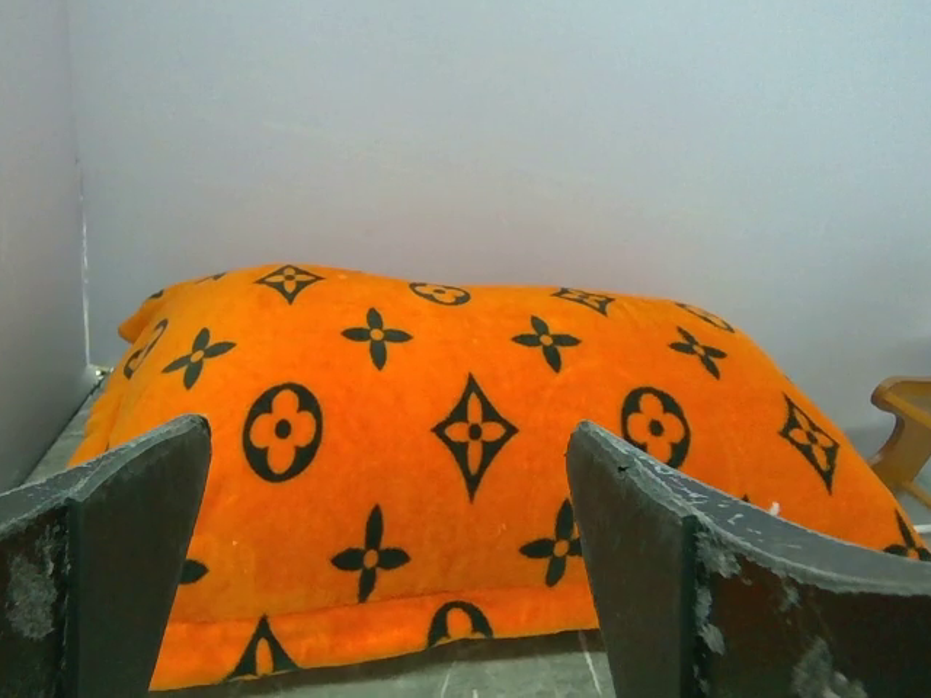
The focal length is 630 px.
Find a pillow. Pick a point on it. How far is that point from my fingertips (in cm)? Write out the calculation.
Where the fingertips would meet: pixel (385, 427), depth ≈ 14.9 cm
Pillow: pixel (393, 396), depth ≈ 42.5 cm
Forward = object depth − fingertip depth = 42.5 − 14.9 = 27.6 cm
Right of the fingertips ≈ -0.6 cm
Down from the fingertips ≈ 1.2 cm
Distance = √(forward² + right² + down²) = √(27.6² + (-0.6)² + 1.2²) = 27.6 cm
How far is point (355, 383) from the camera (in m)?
0.428
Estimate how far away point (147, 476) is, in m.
0.114
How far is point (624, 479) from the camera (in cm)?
10.8
